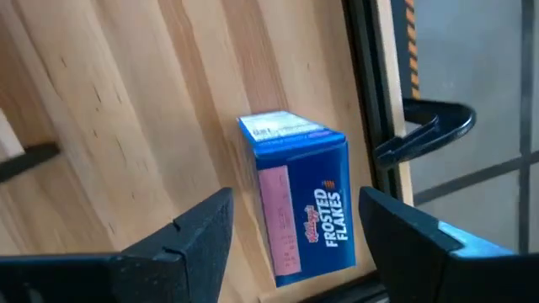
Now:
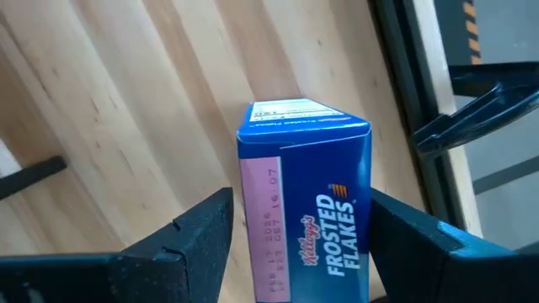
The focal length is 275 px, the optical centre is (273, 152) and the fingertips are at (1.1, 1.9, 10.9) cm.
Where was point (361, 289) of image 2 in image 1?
[349, 253]
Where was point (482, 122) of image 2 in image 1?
[424, 144]
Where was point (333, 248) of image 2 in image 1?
[328, 227]
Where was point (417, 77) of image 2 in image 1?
[381, 106]
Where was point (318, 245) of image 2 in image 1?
[318, 226]
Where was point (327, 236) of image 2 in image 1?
[323, 219]
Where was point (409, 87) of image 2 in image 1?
[374, 113]
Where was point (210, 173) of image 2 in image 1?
[201, 168]
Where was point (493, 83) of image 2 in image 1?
[432, 116]
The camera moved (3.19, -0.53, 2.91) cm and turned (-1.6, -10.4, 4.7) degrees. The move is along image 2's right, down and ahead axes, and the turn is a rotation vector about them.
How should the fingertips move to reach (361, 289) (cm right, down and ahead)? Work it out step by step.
Same point in image 1: (349, 253)
Lens distortion: small
Corrected for the turn = (349, 253) rotated by (1.6, 10.4, -4.7) degrees = (414, 242)
Shift in x = 414 - 361 = 53 px
Pixels from centre = 414 - 273 = 141 px
Depth = (focal length · move right - pixels from centre · move ahead) / shift = (275 · 3.19 - 141 · 2.91) / 53 = (877.25 - 410.31) / 53 = 466.94 / 53 = 8.8 cm
Right of the camera = (x - centre x) · depth / focal length = (361 - 273) · 8.8 / 275 = 2.8 cm
Down from the camera = (y - centre y) · depth / focal length = (289 - 152) · 8.8 / 275 = 4.4 cm
Offset = (right, down, depth) - fingertips = (2.8, 4.4, 8.8) - (1.1, 1.9, 10.9) = (1.7, 2.5, -2.1) cm
Would closing now pinch that exact spot? maybe
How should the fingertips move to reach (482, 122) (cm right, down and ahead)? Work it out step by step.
Same point in image 1: (424, 144)
Lens distortion: small, but the shift is too small to rely on once the turn is undone
Depth by eye ≈ 17.0 cm
Right of the camera ≈ 13.1 cm
Down from the camera ≈ -1.9 cm
Offset = (right, down, depth) - fingertips = (13.1, -1.9, 17.0) - (1.1, 1.9, 10.9) = (12.0, -3.8, 6.1) cm
Would closing now pinch that exact spot? no
